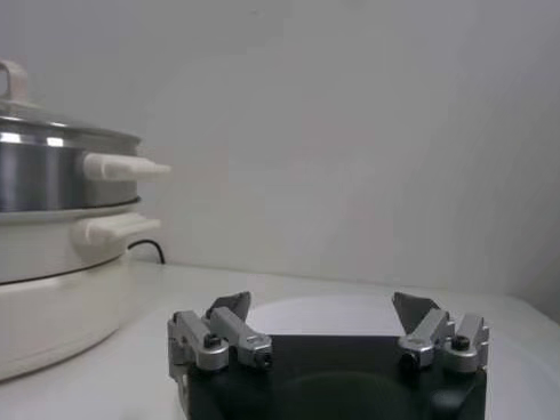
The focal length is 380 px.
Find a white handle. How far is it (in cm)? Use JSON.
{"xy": [104, 167], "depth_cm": 33.4}
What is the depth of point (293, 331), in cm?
43.1
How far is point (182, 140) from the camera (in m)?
0.689
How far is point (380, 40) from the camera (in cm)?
62.6
